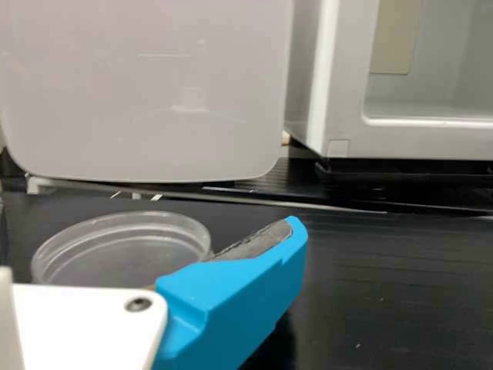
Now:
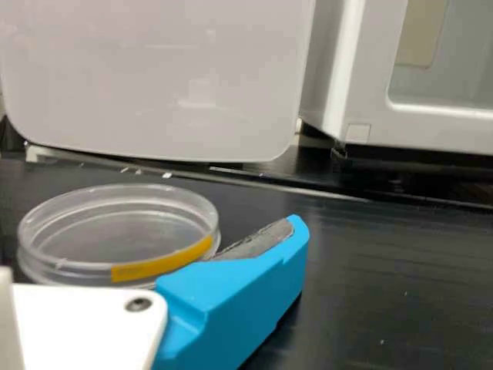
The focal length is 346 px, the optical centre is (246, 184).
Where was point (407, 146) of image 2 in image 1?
[384, 157]
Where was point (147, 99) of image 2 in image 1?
[140, 127]
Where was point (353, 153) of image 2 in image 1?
[335, 166]
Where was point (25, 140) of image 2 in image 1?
[26, 172]
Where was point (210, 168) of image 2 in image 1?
[203, 188]
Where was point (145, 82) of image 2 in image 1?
[137, 112]
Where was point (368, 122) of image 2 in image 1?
[347, 137]
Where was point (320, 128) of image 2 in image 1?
[304, 142]
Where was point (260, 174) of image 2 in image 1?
[251, 190]
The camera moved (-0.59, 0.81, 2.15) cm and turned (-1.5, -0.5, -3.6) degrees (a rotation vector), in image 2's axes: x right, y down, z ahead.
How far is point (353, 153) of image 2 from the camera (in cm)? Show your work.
Match in image 1: (335, 166)
Lens distortion: small
Without the rotation = (335, 166) rotated by (1.5, 0.5, 3.6) degrees = (340, 163)
Disparity in x = 340 - 353 = -13 px
Pixels from centre = 340 - 246 = 94 px
Depth = (focal length · move right - pixels from centre · move ahead) / disparity = (346 · (-0.59) - 94 · 2.15) / (-13) = (-204.14 - 202.1) / (-13) = -406.24 / (-13) = 31.2 cm
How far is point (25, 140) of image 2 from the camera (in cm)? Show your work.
Match in image 1: (26, 172)
Lens distortion: small
Without the rotation = (26, 172) rotated by (1.5, 0.5, 3.6) degrees = (31, 149)
Disparity in y = 149 - 140 = 9 px, too small to triangulate
Depth by eye ≈ 38.8 cm
